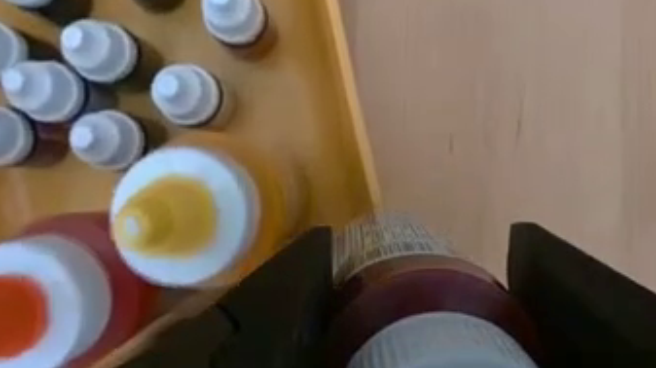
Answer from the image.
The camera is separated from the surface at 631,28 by 21.9 centimeters.
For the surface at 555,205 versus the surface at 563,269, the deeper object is the surface at 555,205.
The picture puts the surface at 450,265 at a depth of 9.1 centimeters.
